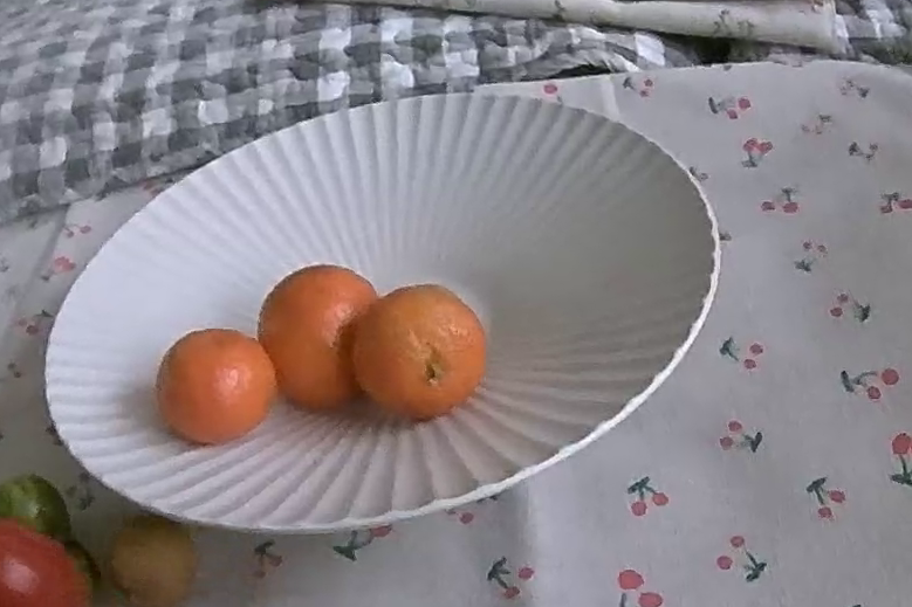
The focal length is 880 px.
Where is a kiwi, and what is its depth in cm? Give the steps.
Position in the image: (152, 556)
Edges: (108, 550), (193, 578)
Apparent span = √((193 - 108)² + (578 - 550)²) = 89 px
True span ≈ 2.5 cm
Depth = focal length × true span / apparent span = 880 × 2.5 / 89 = 24.7 cm
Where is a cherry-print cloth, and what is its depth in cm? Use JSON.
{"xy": [840, 508], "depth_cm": 21.5}
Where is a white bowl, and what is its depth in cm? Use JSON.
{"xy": [547, 179], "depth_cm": 30.6}
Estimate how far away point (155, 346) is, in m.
0.29
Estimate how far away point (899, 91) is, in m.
0.31
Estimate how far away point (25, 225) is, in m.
0.42
